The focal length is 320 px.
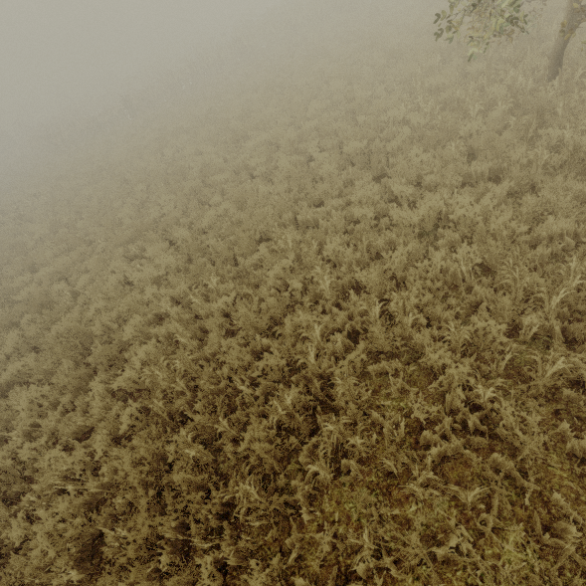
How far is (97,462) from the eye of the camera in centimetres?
555

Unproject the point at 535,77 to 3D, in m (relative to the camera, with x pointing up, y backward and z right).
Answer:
(5.51, -7.99, 6.21)

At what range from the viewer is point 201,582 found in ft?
12.2

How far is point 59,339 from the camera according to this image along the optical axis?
774cm

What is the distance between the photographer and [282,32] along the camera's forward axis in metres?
26.9

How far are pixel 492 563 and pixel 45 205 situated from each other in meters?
20.8

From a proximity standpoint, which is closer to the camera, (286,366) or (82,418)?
(286,366)

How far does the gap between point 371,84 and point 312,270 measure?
9326mm

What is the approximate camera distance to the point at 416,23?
47.1 feet

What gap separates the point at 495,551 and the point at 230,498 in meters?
3.04

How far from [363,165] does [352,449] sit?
6.73 m

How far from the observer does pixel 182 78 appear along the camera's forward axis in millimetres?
26412

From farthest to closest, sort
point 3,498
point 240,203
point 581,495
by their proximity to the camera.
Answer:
1. point 240,203
2. point 3,498
3. point 581,495

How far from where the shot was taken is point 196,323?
6881mm

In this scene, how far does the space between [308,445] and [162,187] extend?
36.5 ft

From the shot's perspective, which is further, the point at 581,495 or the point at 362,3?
the point at 362,3

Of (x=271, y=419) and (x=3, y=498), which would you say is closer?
(x=271, y=419)

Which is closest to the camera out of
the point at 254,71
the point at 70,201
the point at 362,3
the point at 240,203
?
the point at 240,203

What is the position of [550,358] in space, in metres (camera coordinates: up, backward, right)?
(-0.74, -3.49, 2.89)

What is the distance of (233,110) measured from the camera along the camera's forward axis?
53.8 feet

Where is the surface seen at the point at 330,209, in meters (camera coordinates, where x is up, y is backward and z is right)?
(2.04, -7.76, 0.93)
